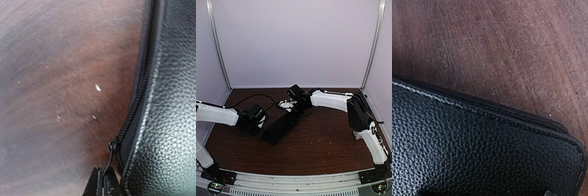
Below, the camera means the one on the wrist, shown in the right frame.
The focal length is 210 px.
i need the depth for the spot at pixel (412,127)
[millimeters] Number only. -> 97
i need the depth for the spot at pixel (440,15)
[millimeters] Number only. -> 136
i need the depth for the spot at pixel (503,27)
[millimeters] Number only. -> 136
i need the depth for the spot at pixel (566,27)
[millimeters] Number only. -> 137
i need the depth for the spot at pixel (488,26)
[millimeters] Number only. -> 136
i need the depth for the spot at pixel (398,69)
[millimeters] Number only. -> 131
